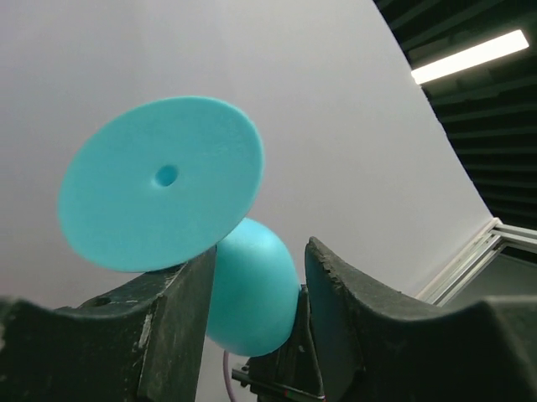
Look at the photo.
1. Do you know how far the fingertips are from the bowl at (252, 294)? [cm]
Something like 4.3 centimeters.
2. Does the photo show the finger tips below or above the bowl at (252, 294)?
In the photo, the finger tips are above the bowl at (252, 294).
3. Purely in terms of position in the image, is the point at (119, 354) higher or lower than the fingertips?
In the image, the point at (119, 354) appears lower than the fingertips.
